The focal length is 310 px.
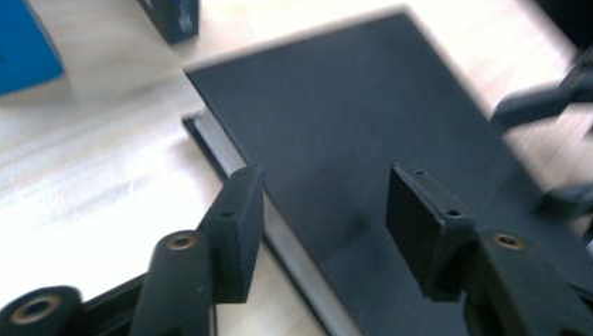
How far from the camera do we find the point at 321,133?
0.12 meters

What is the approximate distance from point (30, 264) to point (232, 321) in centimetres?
7.3

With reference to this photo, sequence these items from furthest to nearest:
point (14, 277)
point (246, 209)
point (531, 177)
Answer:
point (531, 177) > point (14, 277) > point (246, 209)

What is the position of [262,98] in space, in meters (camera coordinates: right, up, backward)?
(-0.013, 0.026, -0.114)

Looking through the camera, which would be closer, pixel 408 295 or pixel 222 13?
pixel 408 295

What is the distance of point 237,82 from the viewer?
0.369ft

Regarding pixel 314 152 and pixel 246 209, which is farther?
pixel 314 152

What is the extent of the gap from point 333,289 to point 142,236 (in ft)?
0.25

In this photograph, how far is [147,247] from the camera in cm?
12.0

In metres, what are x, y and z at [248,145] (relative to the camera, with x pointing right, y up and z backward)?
(-0.016, 0.008, -0.102)

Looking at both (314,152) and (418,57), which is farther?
(418,57)

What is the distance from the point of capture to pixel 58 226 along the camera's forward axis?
0.11 metres

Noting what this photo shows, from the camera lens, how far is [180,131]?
0.14 meters

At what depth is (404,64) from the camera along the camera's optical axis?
16.4 centimetres

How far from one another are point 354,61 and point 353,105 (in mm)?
29

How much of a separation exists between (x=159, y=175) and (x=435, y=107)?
5.45 inches

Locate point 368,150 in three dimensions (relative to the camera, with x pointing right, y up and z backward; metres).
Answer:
(0.029, 0.007, -0.124)

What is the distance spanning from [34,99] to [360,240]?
0.457ft

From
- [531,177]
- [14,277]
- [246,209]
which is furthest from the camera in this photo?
[531,177]

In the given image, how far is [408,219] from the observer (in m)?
0.08

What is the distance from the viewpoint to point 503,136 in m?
0.17

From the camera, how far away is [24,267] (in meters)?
0.10

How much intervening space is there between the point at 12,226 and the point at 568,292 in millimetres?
154
